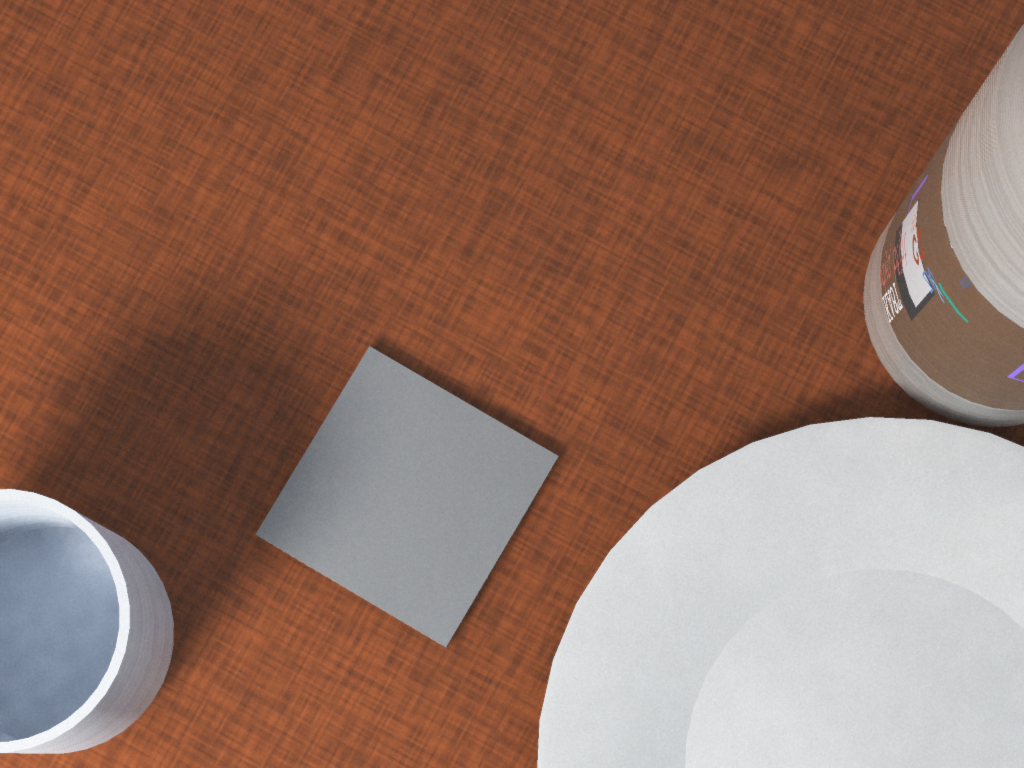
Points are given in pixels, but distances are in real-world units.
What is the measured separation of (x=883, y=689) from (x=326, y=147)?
0.871ft

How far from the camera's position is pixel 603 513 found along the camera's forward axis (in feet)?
2.651

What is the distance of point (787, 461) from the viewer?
0.793 metres

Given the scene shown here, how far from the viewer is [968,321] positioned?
691mm

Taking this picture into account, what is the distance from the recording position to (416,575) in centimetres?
80.0

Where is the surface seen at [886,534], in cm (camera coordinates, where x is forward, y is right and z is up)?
(79.8, 12.5, -5.0)

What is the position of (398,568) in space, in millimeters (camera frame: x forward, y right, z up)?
(801, -38, -62)

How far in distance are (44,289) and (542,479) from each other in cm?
18.4

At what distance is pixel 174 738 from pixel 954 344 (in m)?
0.289

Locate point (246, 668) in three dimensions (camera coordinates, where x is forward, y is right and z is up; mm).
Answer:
(801, -89, -96)

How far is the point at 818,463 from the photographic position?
2.605 feet

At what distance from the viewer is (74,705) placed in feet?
2.608

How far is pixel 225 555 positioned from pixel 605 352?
0.481 ft

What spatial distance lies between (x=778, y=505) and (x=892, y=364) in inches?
2.44

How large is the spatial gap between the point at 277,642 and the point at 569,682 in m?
0.101

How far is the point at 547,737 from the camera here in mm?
777

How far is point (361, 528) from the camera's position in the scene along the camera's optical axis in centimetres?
80.3

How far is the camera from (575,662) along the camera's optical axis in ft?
2.566
